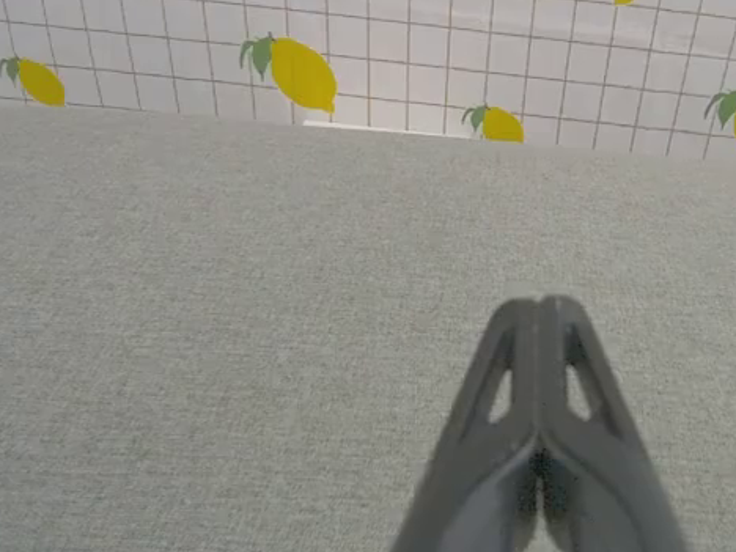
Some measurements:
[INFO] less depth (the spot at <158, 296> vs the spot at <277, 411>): The spot at <277, 411>
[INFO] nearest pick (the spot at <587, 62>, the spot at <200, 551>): The spot at <200, 551>
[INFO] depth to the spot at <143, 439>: 27.5 centimeters
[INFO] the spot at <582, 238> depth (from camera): 37.6 centimeters
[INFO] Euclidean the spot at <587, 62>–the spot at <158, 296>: 75.1 centimeters
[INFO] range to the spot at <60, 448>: 27.4 centimeters
